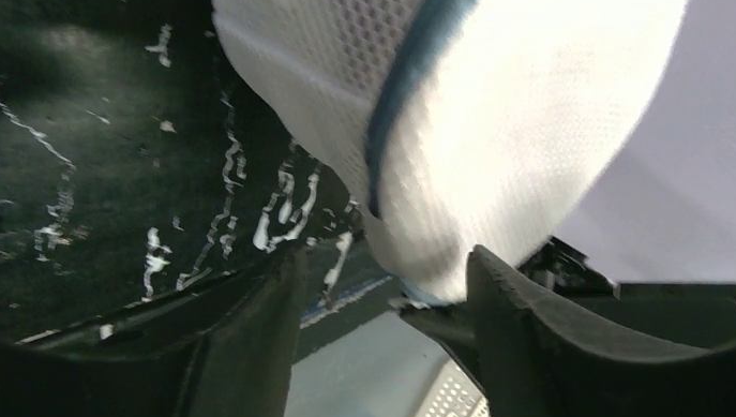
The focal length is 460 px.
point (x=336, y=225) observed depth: 13.2 inches
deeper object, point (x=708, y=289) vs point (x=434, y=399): point (x=434, y=399)
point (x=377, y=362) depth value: 21.7 inches
